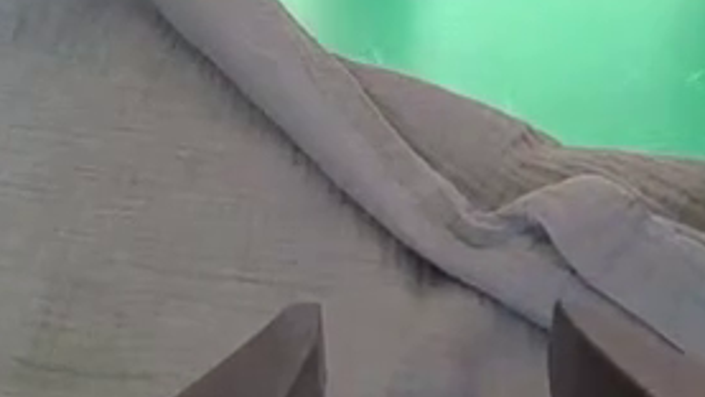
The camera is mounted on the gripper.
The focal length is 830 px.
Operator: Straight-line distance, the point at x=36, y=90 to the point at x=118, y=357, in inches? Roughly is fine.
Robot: 5
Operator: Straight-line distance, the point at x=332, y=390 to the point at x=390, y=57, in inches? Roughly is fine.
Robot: 7
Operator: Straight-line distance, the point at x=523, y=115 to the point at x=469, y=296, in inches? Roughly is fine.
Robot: 4
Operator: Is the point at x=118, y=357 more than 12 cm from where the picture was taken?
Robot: yep
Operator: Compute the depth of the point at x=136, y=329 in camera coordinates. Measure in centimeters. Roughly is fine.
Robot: 26
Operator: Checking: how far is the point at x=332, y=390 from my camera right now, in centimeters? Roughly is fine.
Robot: 25
